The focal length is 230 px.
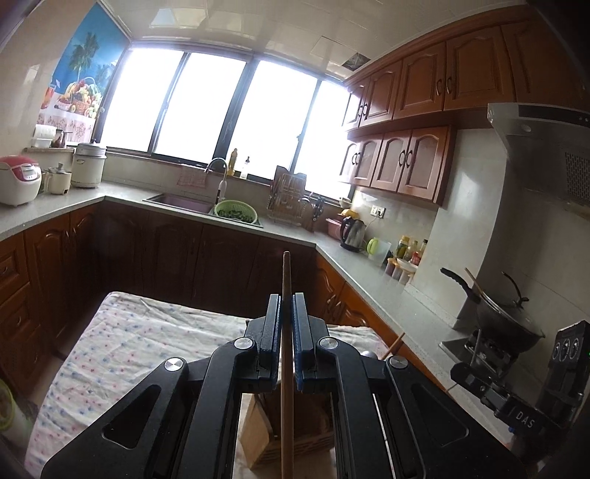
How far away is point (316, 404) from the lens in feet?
0.740

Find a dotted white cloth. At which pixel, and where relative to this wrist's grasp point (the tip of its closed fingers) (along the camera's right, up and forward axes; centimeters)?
(129, 339), offset (-31.7, -16.6, 22.7)

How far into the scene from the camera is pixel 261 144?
1948 millimetres

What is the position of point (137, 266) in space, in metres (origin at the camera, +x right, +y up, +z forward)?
(-0.962, -0.160, 1.274)

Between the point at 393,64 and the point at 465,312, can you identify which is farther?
the point at 393,64

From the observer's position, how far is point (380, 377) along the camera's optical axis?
6.5 centimetres

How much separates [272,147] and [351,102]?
0.843m

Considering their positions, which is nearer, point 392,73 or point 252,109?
point 392,73

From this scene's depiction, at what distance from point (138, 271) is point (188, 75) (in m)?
1.804

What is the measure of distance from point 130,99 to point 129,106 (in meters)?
0.084

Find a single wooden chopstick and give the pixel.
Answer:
[287, 369]

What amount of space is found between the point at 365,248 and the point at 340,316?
841 millimetres

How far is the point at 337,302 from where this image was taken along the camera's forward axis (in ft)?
3.541

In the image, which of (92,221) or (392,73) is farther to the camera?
(392,73)

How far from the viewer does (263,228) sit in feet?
4.704

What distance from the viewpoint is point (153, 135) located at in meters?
1.684

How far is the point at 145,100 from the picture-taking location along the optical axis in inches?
61.46

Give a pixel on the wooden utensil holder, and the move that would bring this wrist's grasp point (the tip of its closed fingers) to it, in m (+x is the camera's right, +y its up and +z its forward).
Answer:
[311,423], offset (0.033, -0.182, 0.075)

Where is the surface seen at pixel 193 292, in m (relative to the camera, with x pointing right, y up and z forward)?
(-0.609, -0.340, 1.418)

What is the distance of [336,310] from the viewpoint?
106.3cm
